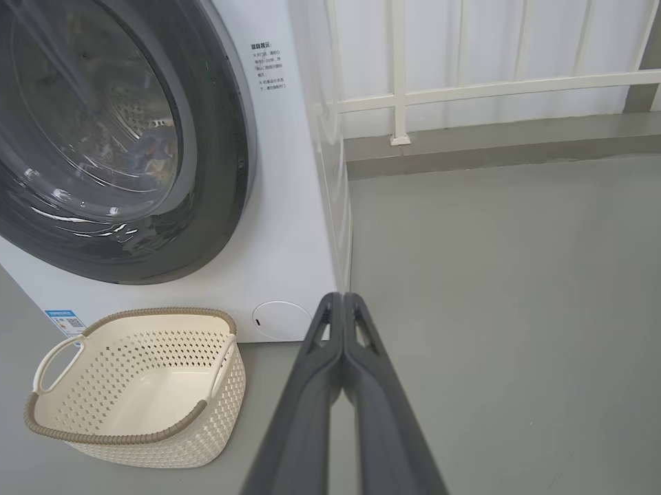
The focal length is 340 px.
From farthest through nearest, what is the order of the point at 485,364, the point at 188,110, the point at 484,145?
the point at 484,145 → the point at 485,364 → the point at 188,110

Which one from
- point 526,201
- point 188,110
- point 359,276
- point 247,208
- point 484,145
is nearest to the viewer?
point 188,110

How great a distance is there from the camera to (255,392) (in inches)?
21.59

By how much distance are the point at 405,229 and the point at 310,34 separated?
56.6cm

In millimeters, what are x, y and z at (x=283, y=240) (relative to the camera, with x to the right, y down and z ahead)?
(-65, -10, 474)

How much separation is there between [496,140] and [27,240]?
123.4 cm

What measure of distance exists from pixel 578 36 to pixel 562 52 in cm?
5.7

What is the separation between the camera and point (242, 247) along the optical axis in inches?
19.21

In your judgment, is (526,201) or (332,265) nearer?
(332,265)

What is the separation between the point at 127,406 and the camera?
22.81 inches

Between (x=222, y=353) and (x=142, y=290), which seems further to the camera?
(x=142, y=290)

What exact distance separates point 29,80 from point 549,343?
2.780 ft

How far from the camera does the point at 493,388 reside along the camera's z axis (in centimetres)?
49.6

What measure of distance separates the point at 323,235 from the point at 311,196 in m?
0.061

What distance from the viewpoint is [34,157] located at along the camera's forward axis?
46.1 cm

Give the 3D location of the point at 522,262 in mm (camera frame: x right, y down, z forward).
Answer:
(414, 32, 716)

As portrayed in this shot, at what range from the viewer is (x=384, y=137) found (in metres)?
1.183

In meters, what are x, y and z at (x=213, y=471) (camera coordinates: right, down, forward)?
(-0.160, 0.309, 0.457)

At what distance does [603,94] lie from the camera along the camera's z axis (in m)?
1.116

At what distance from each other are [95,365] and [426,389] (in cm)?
54.2

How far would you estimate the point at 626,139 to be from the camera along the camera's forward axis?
40.41 inches

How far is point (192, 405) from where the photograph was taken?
1.848 feet

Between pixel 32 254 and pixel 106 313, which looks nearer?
pixel 32 254
